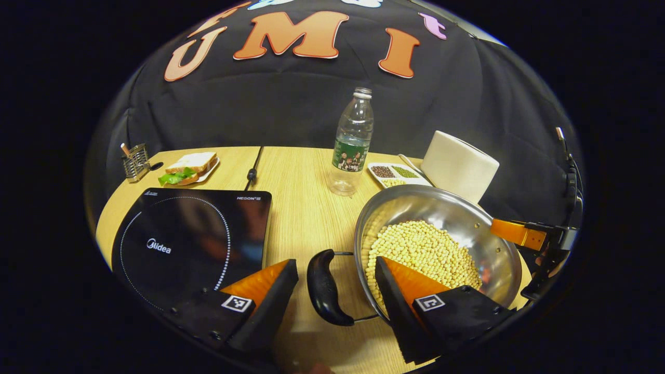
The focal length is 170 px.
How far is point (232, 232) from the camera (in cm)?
15.3
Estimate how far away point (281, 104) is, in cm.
46.0
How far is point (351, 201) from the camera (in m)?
0.33
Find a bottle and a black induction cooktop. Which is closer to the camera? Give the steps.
Bottle: pixel (354, 128), depth: about 26.4 cm
Black induction cooktop: pixel (193, 232), depth: about 13.5 cm
Depths: 13.5 < 26.4
Closer: black induction cooktop
